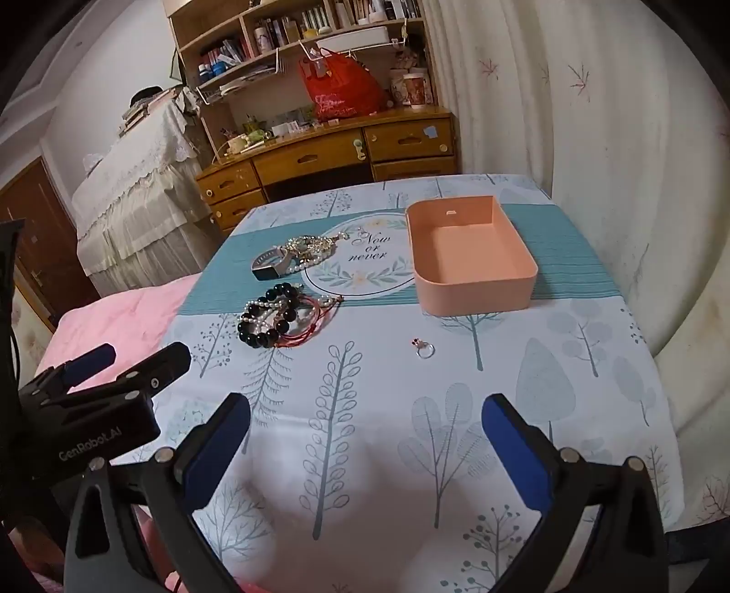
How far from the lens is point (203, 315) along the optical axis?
0.378m

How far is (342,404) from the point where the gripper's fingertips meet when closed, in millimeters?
121

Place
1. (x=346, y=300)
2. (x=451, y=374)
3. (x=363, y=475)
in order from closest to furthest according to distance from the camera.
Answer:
(x=363, y=475) → (x=451, y=374) → (x=346, y=300)

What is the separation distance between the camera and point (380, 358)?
0.265 metres

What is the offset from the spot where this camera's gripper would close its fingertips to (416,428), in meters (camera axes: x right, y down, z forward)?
(0.040, 0.056, 0.082)

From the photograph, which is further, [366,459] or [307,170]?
[307,170]

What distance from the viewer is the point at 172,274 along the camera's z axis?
1.362m

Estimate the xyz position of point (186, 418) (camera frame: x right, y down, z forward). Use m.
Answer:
(-0.209, 0.121, 0.259)

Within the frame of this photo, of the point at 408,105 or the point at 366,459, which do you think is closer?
the point at 366,459

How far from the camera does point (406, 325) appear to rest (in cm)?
28.6

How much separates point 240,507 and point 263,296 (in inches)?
10.81

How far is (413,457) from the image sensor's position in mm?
195

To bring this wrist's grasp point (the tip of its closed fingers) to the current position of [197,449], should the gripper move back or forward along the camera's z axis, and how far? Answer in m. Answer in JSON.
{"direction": "back", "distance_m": 0.064}

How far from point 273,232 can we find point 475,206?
1.197ft

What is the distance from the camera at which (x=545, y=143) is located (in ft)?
1.335

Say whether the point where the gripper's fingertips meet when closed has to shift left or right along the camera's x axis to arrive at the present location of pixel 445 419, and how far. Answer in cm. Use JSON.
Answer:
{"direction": "right", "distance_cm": 6.4}

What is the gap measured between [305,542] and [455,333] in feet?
0.768

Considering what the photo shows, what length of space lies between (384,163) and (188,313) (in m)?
0.923

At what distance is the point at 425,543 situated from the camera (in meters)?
0.147

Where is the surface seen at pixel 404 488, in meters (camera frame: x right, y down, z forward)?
(0.028, 0.131, 0.180)

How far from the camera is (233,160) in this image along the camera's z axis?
1002 millimetres

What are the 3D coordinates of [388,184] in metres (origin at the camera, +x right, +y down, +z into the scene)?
(0.045, -0.273, 0.541)

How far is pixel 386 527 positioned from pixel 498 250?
13.19 inches

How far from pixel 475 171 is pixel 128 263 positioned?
194.2 cm

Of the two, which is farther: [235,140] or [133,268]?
[133,268]

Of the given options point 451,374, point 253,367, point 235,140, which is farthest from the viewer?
point 235,140

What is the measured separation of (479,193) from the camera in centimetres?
45.0
